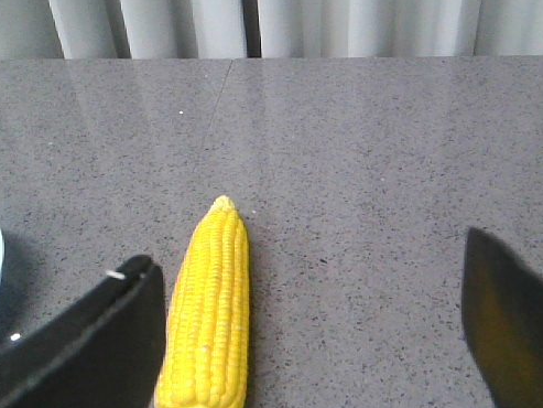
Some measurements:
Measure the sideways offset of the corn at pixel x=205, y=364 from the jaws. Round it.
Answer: left 6 centimetres
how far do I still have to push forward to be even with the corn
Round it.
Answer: about 13 centimetres
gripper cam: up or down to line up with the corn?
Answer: down
